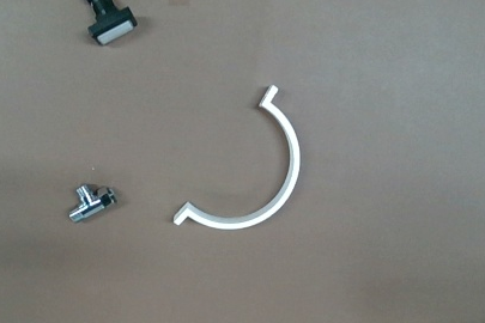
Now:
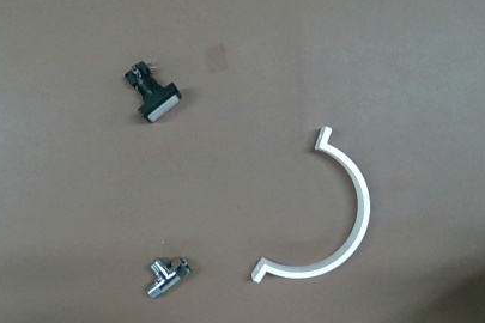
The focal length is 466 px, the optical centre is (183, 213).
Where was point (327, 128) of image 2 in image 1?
[274, 88]
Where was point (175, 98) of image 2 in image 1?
[129, 24]
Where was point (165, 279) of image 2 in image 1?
[89, 205]
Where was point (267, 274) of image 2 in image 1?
[188, 219]
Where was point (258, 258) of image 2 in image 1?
[183, 202]
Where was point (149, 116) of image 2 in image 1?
[98, 37]
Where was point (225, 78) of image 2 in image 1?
[184, 14]
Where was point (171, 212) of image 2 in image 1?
[106, 140]
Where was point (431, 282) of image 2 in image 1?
[340, 256]
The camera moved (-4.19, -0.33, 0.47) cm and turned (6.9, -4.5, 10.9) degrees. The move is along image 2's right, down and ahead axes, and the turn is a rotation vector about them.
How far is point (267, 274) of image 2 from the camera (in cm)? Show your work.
Same point in image 1: (188, 219)
Lens distortion: small
Without the rotation = (188, 219) rotated by (-6.9, 4.5, -10.9) degrees = (231, 271)
Parallax in x = 231 - 267 = -36 px
Pixels from centre = 231 - 183 = 48 px
Depth = (focal length * move right - pixels from centre * move ahead) / parallax = (466 * (-4.19) - 48 * 0.47) / (-36) = (-1952.54 - 22.56) / (-36) = -1975.1 / (-36) = 54.9 cm
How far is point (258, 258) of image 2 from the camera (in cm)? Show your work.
Same point in image 1: (183, 202)
Lens distortion: small
Without the rotation = (183, 202) rotated by (-6.9, 4.5, -10.9) degrees = (223, 255)
Parallax in x = 223 - 258 = -35 px
Pixels from centre = 223 - 183 = 40 px
Depth = (focal length * move right - pixels from centre * move ahead) / parallax = (466 * (-4.19) - 40 * 0.47) / (-35) = (-1952.54 - 18.8) / (-35) = -1971.34 / (-35) = 56.3 cm
